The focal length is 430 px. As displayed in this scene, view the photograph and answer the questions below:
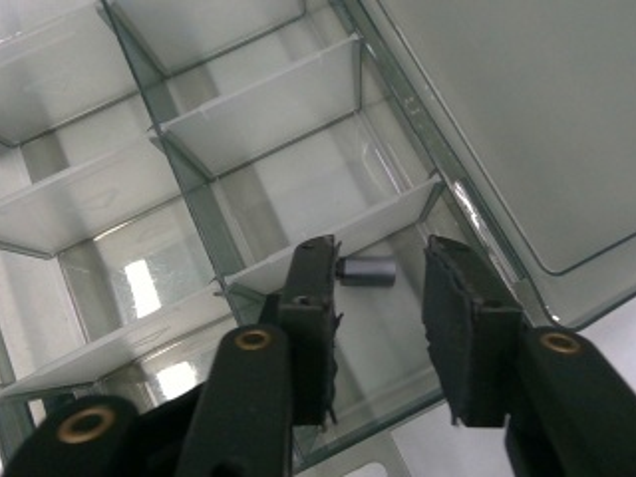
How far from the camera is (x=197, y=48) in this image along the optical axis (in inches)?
6.50

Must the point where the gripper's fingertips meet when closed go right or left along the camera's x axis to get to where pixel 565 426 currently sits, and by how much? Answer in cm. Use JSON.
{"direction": "right", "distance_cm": 1.7}

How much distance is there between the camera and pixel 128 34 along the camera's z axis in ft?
0.464

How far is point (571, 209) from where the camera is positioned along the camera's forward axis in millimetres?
143

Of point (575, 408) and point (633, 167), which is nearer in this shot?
point (575, 408)

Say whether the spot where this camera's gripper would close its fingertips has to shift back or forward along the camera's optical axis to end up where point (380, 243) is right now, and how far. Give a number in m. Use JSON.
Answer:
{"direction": "forward", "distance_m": 0.039}

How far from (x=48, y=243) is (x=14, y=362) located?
0.147ft

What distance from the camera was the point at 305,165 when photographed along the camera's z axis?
0.160 metres

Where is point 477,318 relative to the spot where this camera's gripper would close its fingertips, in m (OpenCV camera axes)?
(0.012, 0.007, -0.042)

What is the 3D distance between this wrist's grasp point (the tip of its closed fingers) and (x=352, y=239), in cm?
2.0

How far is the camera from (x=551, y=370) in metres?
0.059

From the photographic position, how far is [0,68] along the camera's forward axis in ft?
0.456

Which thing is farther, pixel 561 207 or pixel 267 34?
pixel 267 34

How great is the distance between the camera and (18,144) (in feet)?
0.560

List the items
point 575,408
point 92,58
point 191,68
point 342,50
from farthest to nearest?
point 191,68, point 92,58, point 342,50, point 575,408

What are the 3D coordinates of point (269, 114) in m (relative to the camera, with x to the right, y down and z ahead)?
(-0.015, -0.040, 0.139)

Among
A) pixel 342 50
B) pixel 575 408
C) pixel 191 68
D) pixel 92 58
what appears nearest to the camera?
pixel 575 408

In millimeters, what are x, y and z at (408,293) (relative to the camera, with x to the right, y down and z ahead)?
(31, 19, 146)

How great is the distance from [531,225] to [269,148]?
9.6 centimetres

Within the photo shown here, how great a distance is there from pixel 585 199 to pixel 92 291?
6.93 inches

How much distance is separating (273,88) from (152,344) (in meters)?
0.088

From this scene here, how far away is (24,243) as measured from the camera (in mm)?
143

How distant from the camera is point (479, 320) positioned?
0.070 metres

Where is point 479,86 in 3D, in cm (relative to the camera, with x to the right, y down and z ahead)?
(6.0, -5.6, 15.7)

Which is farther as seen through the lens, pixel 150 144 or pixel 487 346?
pixel 150 144

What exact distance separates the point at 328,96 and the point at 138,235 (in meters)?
0.085

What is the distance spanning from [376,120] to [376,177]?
0.022 m
